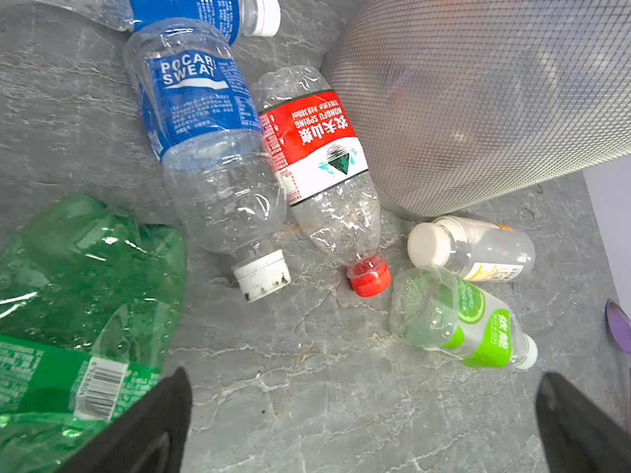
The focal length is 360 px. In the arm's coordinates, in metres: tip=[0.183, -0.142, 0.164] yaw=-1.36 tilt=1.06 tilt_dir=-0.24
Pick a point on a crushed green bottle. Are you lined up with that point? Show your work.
Crushed green bottle: pixel (47, 355)
Going straight down, the gripper lands at: (184, 388)
Offset right in the picture ≈ -0.066 m
Offset up in the picture ≈ 0.015 m
Picture right, in the arm's axes = (cos(yaw), sin(yaw)) = (cos(-1.36), sin(-1.36)) = (0.209, -0.978)
Picture up, in the arm's axes = (-sin(yaw), cos(yaw)) = (0.978, 0.209)
Move = offset right × picture right + offset up × picture up = -0.066 × (0.209, -0.978) + 0.015 × (0.978, 0.209) = (0.001, 0.068) m
Target = tip + move = (0.183, -0.142) + (0.001, 0.068) = (0.184, -0.074) m
Distance to move = √(0.001² + 0.068²) = 0.068 m
Lined up (within 0.02 m)? 0.068 ≥ 0.02, so no
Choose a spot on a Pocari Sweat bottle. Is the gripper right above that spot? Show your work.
Pocari Sweat bottle: pixel (201, 118)
Going straight down, the gripper lands at: (184, 388)
Offset right in the picture ≈ -0.031 m (as if seen from straight overhead; perspective puts the point's pixel right of the landing spot)
Offset up in the picture ≈ 0.129 m
Picture right, in the arm's axes = (cos(yaw), sin(yaw)) = (cos(-1.36), sin(-1.36)) = (0.209, -0.978)
Picture up, in the arm's axes = (-sin(yaw), cos(yaw)) = (0.978, 0.209)
Move = offset right × picture right + offset up × picture up = -0.031 × (0.209, -0.978) + 0.129 × (0.978, 0.209) = (0.120, 0.057) m
Target = tip + move = (0.183, -0.142) + (0.120, 0.057) = (0.303, -0.085) m
Distance to move = √(0.120² + 0.057²) = 0.133 m
Lined up (within 0.02 m)? 0.133 ≥ 0.02, so no
